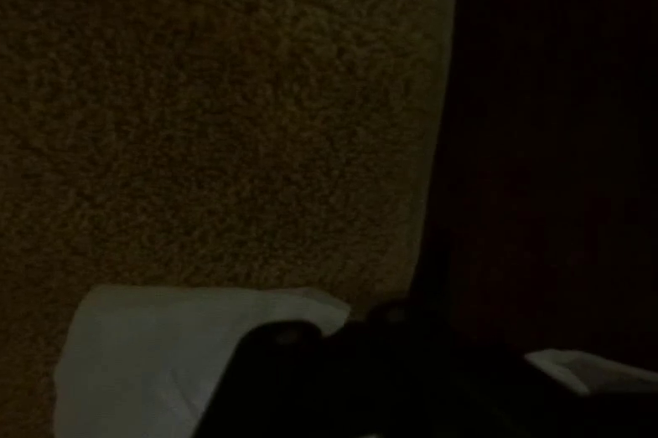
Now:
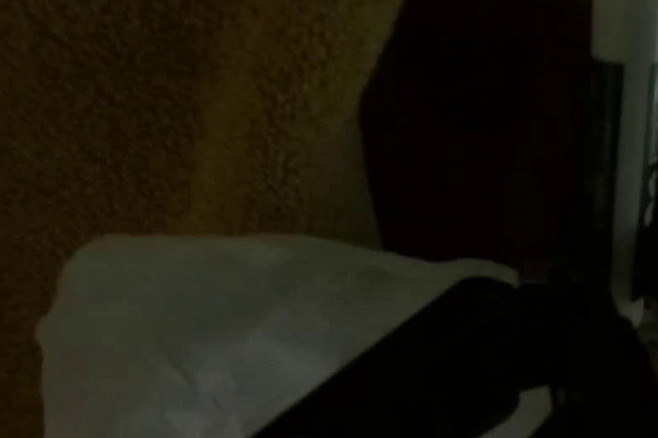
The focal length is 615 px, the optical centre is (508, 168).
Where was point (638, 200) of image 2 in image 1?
moved
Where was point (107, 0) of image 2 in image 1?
[76, 115]
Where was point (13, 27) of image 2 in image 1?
out of view
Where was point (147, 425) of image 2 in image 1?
out of view
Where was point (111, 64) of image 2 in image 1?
[82, 169]
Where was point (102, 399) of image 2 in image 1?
out of view
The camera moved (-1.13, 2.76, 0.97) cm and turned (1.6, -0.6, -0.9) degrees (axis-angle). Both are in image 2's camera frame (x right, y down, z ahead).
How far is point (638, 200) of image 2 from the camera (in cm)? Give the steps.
Same point in image 1: it moved, so can't triangulate
Depth by eye ≈ 13.7 cm
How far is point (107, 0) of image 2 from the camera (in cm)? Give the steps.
Same point in image 1: (76, 115)
Lens distortion: small
Corrected for the turn = (76, 115) rotated by (-1.6, 0.6, 0.9) degrees = (87, 126)
Disparity in y = 126 - 0 = 126 px
Pixels from centre = 126 - 168 = -42 px
Depth = (focal length × move down - pixels from centre × move ahead) / disparity = (615 × 2.76 - (-42) × 0.97) / 126 = (1697.4 - (-40.74)) / 126 = 1738.14 / 126 = 13.8 cm
